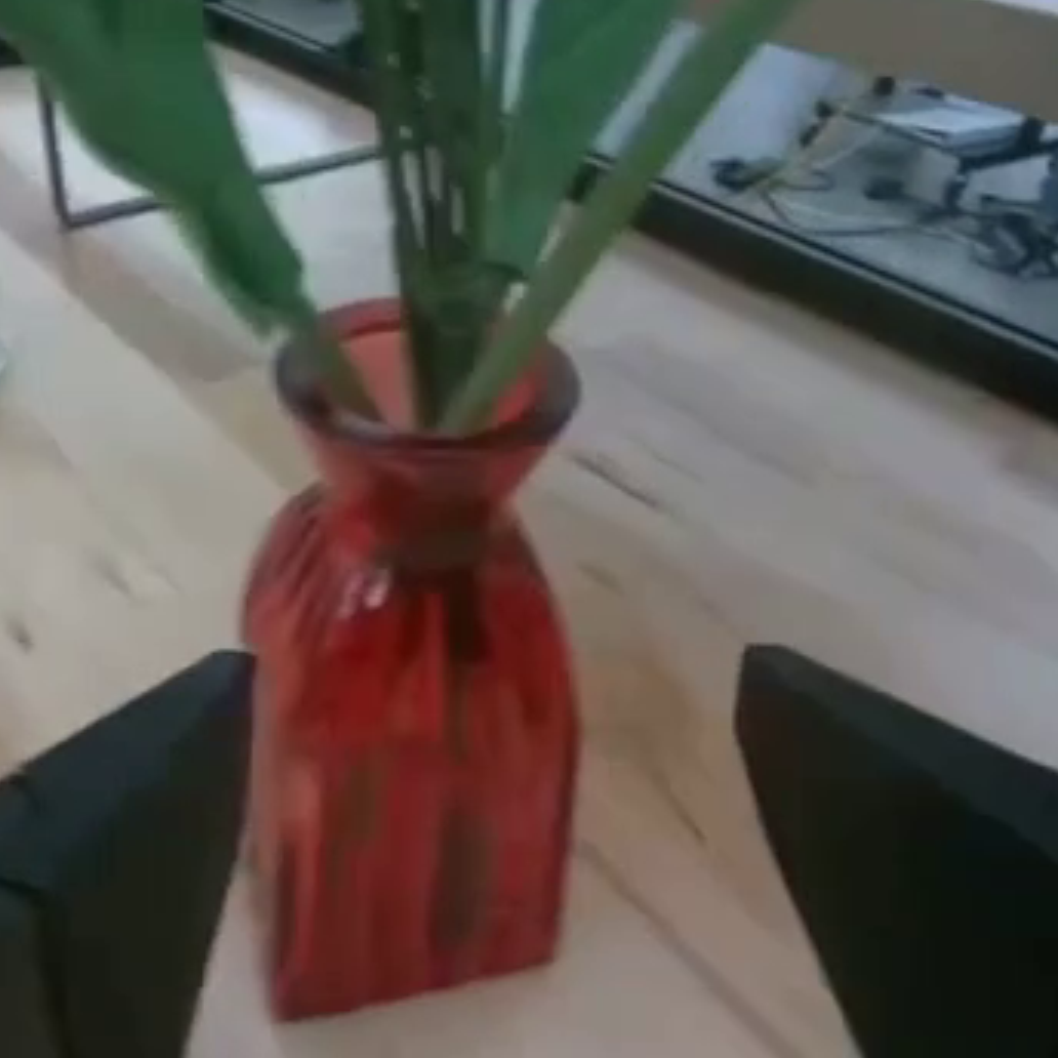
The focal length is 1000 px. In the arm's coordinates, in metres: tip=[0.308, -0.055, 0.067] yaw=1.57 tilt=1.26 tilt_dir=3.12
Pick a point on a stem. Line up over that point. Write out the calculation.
Stem: at (745, 26)
Where the gripper would land: (431, 1045)
Gap right in the picture ≈ 0.012 m
Gap up in the picture ≈ 0.009 m
Picture right, in the arm's axes = (cos(yaw), sin(yaw)) = (cos(1.57), sin(1.57)) = (0.001, 1.000)
Picture up, in the arm's axes = (-sin(yaw), cos(yaw)) = (-1.000, 0.001)
Move = gap right * picture right + gap up * picture up = 0.012 * (0.001, 1.000) + 0.009 * (-1.000, 0.001) = (-0.009, 0.012) m
Goal = tip + move = (0.308, -0.055) + (-0.009, 0.012) = (0.299, -0.043) m
Length of the move = sqrt((-0.009)^2 + 0.012^2) = 0.015 m
Lined up before moving (within 0.02 m)? 0.015 < 0.02, so yes
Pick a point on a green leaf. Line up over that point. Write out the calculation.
Green leaf: at (607, 1)
Where the gripper would land: (431, 1045)
Gap right in the picture ≈ 0.009 m
Gap up in the picture ≈ 0.048 m
Picture right, in the arm's axes = (cos(yaw), sin(yaw)) = (cos(1.57), sin(1.57)) = (0.001, 1.000)
Picture up, in the arm's axes = (-sin(yaw), cos(yaw)) = (-1.000, 0.001)
Move = gap right * picture right + gap up * picture up = 0.009 * (0.001, 1.000) + 0.048 * (-1.000, 0.001) = (-0.048, 0.009) m
Goal = tip + move = (0.308, -0.055) + (-0.048, 0.009) = (0.260, -0.046) m
Length of the move = sqrt((-0.048)^2 + 0.009^2) = 0.049 m
Lined up before moving (within 0.02 m)? 0.049 >= 0.02, so no
